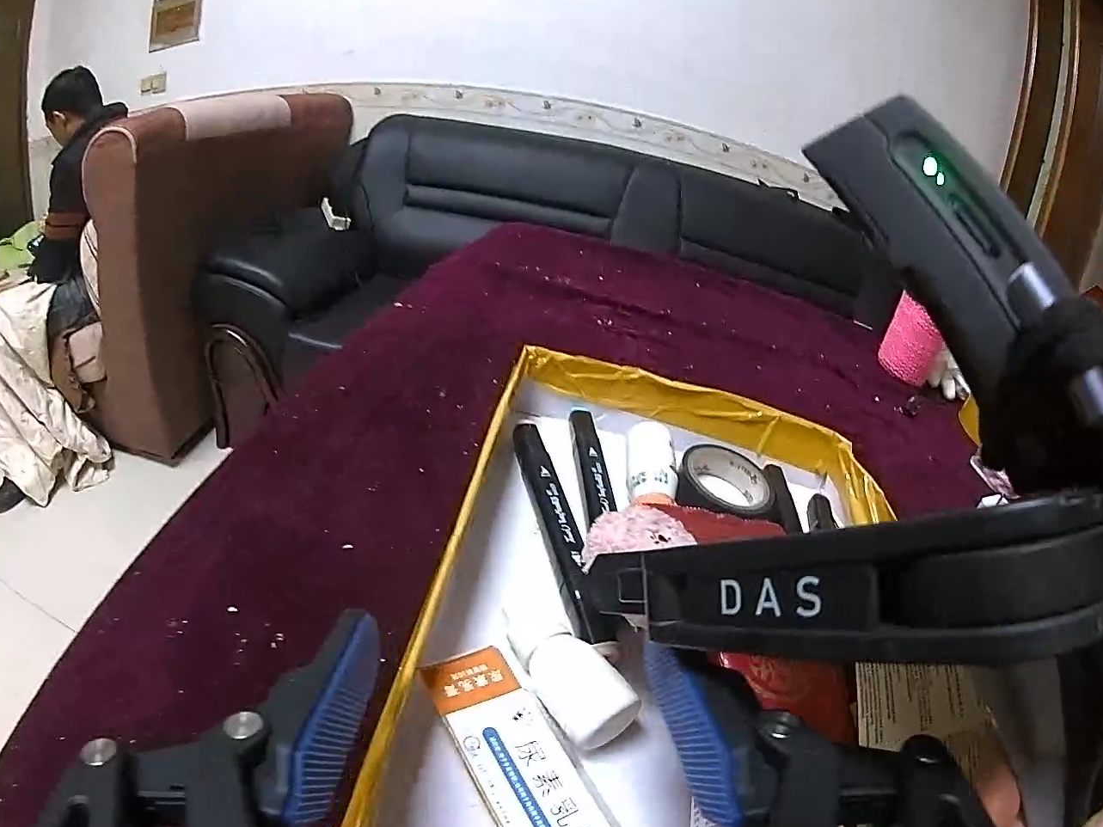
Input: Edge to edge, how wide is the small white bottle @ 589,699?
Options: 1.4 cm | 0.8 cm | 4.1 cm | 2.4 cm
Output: 2.4 cm
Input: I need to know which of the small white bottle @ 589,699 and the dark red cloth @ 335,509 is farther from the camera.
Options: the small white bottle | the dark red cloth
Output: the dark red cloth
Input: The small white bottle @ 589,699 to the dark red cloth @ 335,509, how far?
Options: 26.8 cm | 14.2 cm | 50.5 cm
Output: 14.2 cm
